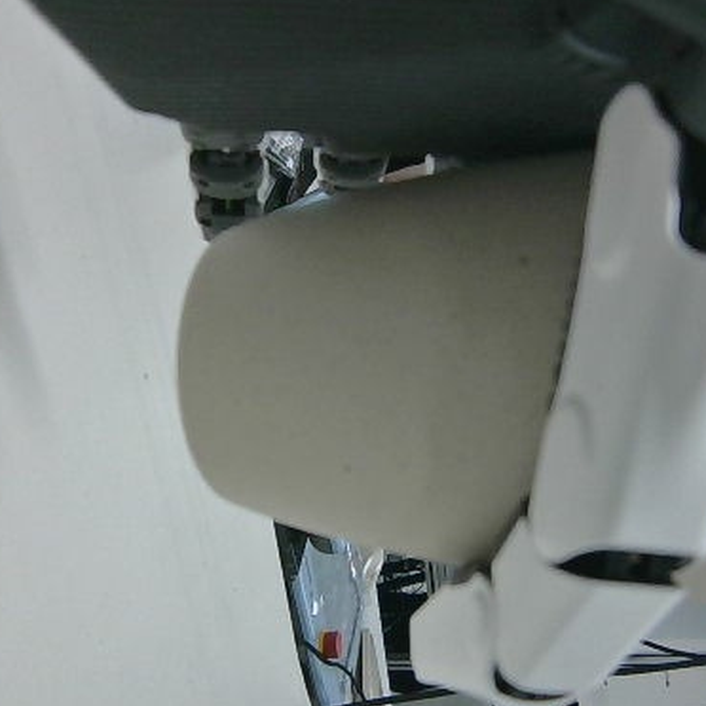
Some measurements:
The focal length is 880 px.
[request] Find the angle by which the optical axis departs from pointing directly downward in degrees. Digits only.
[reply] 79
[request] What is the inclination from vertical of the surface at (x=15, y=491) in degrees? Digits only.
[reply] 90
